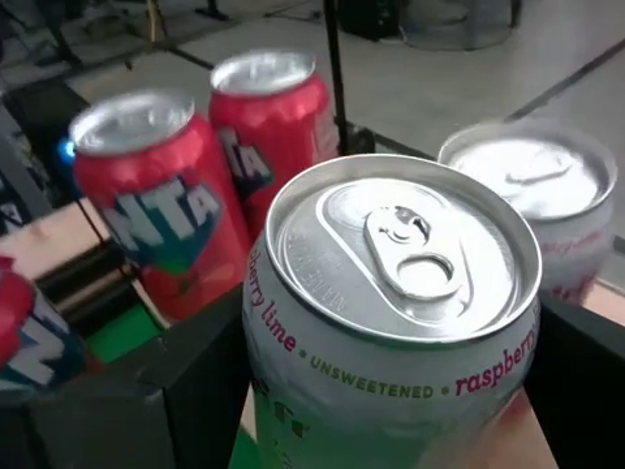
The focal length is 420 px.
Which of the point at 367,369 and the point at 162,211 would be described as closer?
the point at 367,369

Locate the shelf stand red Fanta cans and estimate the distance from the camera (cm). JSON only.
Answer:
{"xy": [151, 196], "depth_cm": 18.3}

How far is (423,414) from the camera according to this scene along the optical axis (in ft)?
0.229

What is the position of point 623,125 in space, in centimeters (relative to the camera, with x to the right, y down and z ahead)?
(146.7, -51.4, 184.6)

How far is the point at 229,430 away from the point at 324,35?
3433 millimetres

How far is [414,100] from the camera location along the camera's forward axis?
2288 millimetres

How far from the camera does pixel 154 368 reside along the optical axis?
6.5 cm

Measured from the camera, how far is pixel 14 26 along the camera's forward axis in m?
3.353

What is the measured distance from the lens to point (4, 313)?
0.192 m

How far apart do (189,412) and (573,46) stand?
10.597 feet

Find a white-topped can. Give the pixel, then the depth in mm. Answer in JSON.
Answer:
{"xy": [539, 196], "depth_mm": 120}

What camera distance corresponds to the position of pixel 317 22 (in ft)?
11.163

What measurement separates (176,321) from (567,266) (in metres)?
0.201

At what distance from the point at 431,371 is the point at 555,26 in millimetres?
3542

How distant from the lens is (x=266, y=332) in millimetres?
79

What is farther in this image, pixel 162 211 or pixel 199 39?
pixel 199 39

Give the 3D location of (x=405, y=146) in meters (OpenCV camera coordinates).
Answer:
(0.443, -0.416, 1.964)

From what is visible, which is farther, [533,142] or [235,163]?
[235,163]

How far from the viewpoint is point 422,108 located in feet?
7.227
